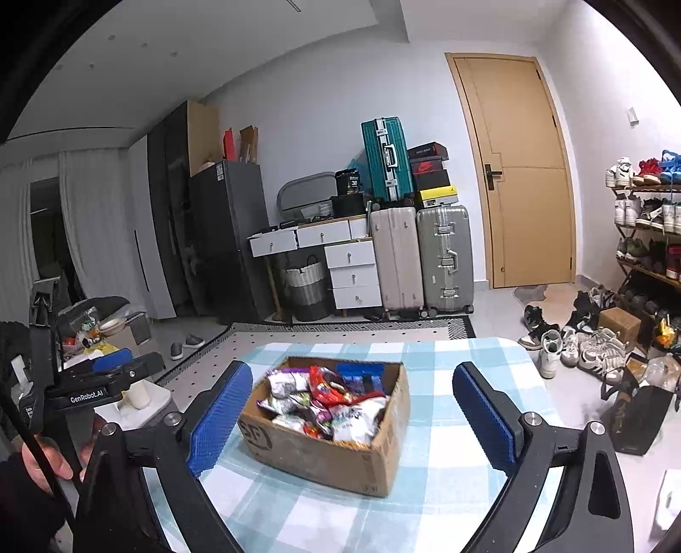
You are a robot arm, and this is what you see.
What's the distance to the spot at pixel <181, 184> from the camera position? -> Roughly 1999mm.
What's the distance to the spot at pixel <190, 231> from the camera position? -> Roughly 2161mm.
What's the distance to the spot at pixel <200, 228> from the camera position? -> Roughly 2039mm.
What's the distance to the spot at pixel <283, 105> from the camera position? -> Roughly 1946mm.
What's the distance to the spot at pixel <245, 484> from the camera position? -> Roughly 270mm.
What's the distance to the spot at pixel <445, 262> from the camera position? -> Roughly 1608mm.
